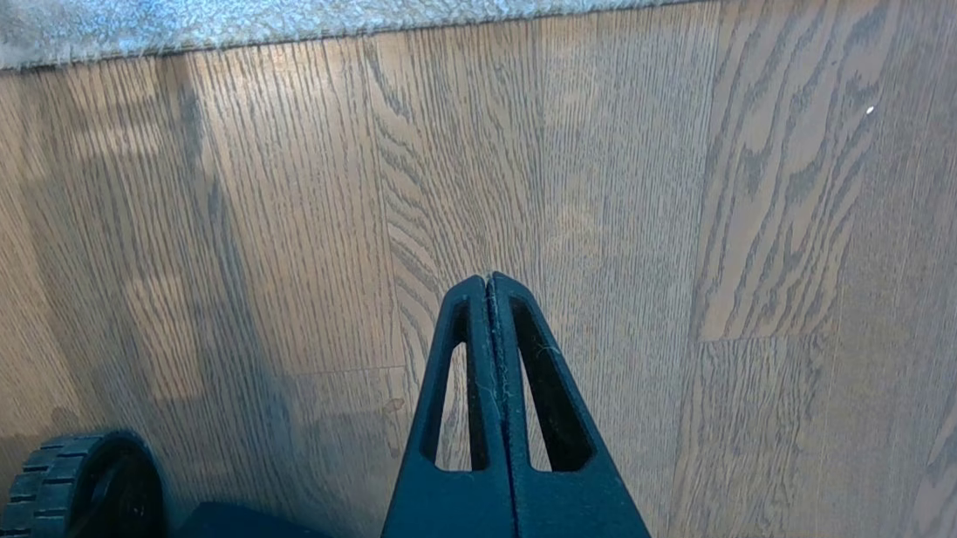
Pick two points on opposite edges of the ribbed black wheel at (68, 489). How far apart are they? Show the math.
Physical span ≈ 12.5 cm
Edge pixels: (9, 491), (161, 487)
Span in pixels = √((161 - 9)² + (491 - 487)²) = 152 px
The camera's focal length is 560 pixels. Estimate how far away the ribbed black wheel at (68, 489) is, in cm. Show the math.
Distance = focal length · physical span / span in pixels = 560 · 12.5 / 152 = 46.1 cm
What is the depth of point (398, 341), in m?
0.49
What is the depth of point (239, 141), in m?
0.42
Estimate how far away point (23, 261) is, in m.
0.46
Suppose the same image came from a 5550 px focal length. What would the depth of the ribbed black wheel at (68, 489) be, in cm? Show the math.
Distance = focal length · physical span / span in pixels = 5550 · 12.5 / 152 = 456.4 cm
